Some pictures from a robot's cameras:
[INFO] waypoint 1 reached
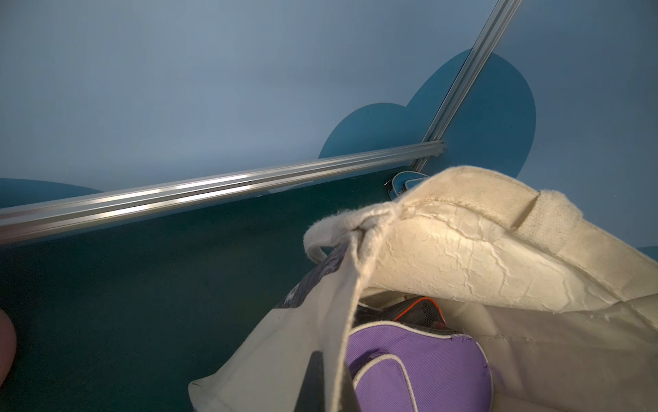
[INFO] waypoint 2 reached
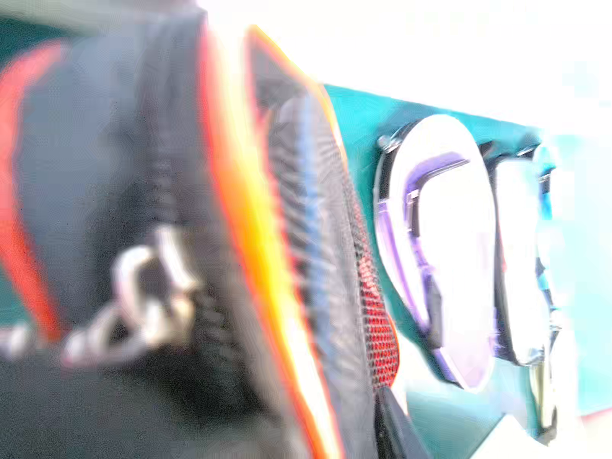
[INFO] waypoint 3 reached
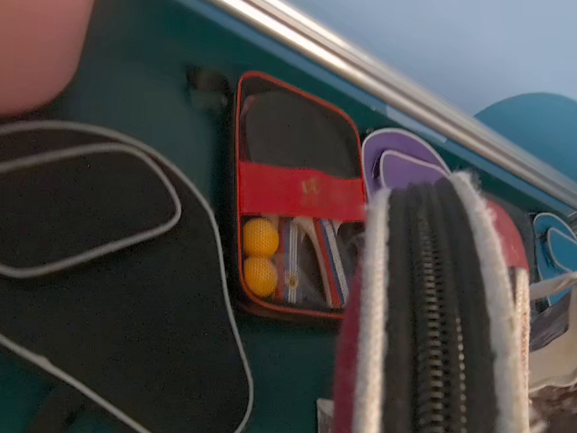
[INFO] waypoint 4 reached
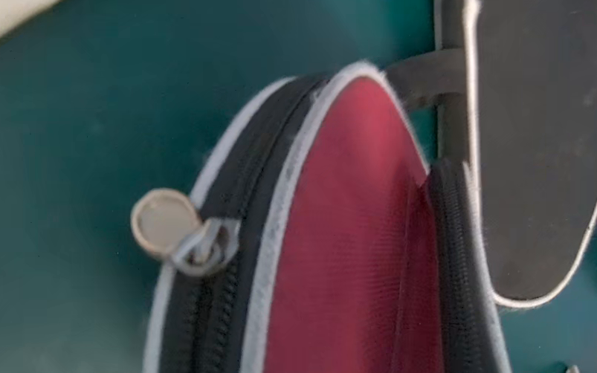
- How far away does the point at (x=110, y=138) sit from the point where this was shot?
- approx. 7.1 inches
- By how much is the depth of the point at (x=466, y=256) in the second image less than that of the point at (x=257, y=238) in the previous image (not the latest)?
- 8.5 inches
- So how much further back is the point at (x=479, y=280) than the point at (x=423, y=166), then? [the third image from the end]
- approx. 2.0 inches
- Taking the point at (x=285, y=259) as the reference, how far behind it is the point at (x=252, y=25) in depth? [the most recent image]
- approx. 4.1 inches
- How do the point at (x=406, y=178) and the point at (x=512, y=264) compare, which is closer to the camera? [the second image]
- the point at (x=406, y=178)
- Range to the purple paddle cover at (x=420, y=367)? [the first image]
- approx. 8.1 inches
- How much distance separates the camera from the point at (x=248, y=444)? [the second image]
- approx. 2.2 inches
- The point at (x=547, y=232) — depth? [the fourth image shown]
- approx. 9.9 inches
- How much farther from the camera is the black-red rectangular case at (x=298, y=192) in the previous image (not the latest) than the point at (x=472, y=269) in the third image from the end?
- 10.1 inches
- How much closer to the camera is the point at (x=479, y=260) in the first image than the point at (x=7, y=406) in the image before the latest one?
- 8.2 inches
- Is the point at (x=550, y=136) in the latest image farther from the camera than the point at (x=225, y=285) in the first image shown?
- no
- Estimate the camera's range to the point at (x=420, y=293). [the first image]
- approx. 7.2 inches
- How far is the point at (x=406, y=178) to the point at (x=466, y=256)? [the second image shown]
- approx. 4.7 inches
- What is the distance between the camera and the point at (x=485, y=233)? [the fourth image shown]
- approx. 9.1 inches
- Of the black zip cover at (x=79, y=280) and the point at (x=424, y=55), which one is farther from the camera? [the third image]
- the point at (x=424, y=55)
